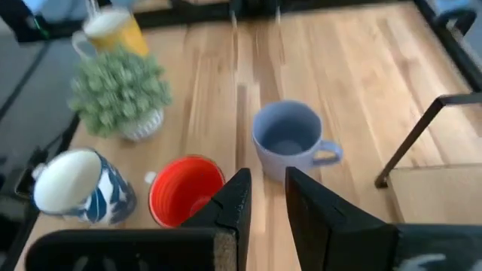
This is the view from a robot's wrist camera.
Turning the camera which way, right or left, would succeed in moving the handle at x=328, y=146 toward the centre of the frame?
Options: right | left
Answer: right
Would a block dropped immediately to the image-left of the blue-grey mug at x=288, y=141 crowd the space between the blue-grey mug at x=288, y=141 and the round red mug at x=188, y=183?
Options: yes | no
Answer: yes
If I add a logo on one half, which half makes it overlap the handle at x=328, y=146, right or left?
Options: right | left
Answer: right
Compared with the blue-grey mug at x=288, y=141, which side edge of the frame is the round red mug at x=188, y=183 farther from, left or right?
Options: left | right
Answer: right
